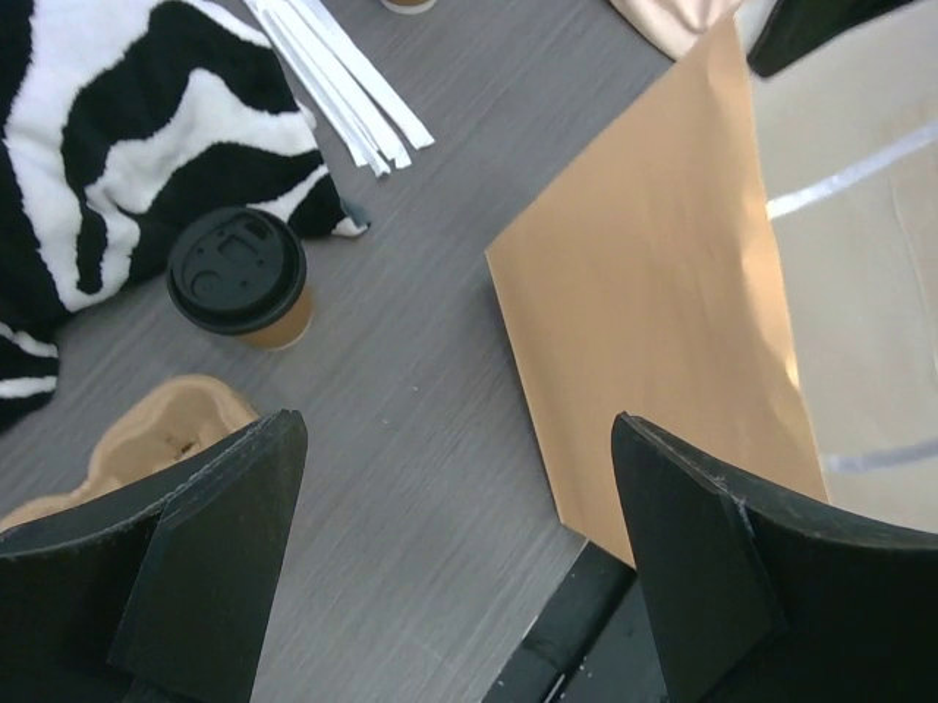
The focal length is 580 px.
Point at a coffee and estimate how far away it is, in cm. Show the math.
Pixel: (236, 279)
Endpoints: (225, 335), (264, 213)
Span in pixels = sqrt((264 - 225)**2 + (335 - 213)**2) = 128 px
Physical span ~ 8.1 cm
Depth = focal length * physical span / span in pixels = 580 * 8.1 / 128 = 36.7 cm
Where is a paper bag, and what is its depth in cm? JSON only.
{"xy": [639, 284], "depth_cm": 25.7}
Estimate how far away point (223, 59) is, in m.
0.41
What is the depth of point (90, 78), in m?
0.36
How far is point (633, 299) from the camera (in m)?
0.27
